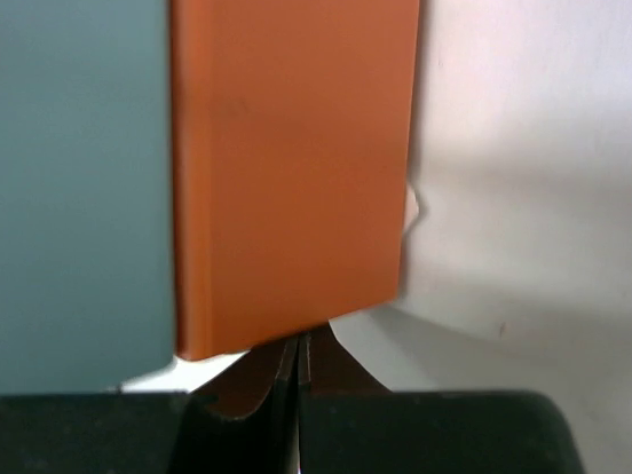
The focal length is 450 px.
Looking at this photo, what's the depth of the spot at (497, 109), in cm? 11.7
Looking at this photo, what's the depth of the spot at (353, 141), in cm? 11.0
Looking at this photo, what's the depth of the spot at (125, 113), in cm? 7.6
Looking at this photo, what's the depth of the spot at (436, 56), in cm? 12.8
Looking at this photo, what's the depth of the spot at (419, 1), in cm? 13.0
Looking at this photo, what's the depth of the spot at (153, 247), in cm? 8.3
